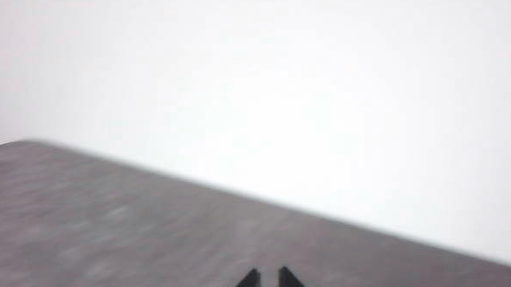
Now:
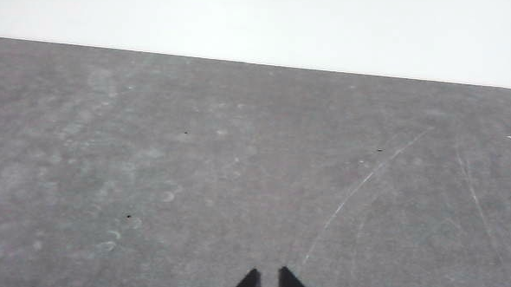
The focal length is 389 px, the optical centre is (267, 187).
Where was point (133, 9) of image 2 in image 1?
[281, 174]
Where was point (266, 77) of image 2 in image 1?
[384, 247]
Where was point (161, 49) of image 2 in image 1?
[296, 205]
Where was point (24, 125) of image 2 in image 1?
[188, 275]
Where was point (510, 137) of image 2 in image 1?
out of view
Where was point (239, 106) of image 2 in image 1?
[356, 280]
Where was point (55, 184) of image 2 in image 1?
out of view
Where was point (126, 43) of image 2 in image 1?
[270, 197]
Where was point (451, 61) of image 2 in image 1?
out of view
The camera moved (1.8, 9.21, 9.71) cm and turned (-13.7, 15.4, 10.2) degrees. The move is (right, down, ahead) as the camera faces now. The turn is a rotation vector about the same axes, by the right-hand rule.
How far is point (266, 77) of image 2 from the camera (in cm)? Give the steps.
Match in image 1: (384, 247)
Lens distortion: small
With the camera's turn undone = (384, 247) rotated by (13.7, -15.4, -10.2) degrees = (276, 141)
Shift in y = 141 - 77 = 64 px
Pixels from centre = 141 - 187 = -46 px
Depth = (focal length × move down - pixels from centre × move ahead) / shift = (389 × 9.21 - (-46) × 9.71) / 64 = (3582.69 - (-446.66)) / 64 = 4029.35 / 64 = 63.0 cm
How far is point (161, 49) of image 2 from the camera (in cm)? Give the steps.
Match in image 1: (296, 205)
Lens distortion: small
With the camera's turn undone = (296, 205) rotated by (13.7, -15.4, -10.2) degrees = (184, 114)
Shift in y = 114 - 49 = 65 px
Pixels from centre = 114 - 187 = -73 px
Depth = (focal length × move down - pixels from centre × move ahead) / shift = (389 × 9.21 - (-73) × 9.71) / 65 = (3582.69 - (-708.83)) / 65 = 4291.52 / 65 = 66.0 cm
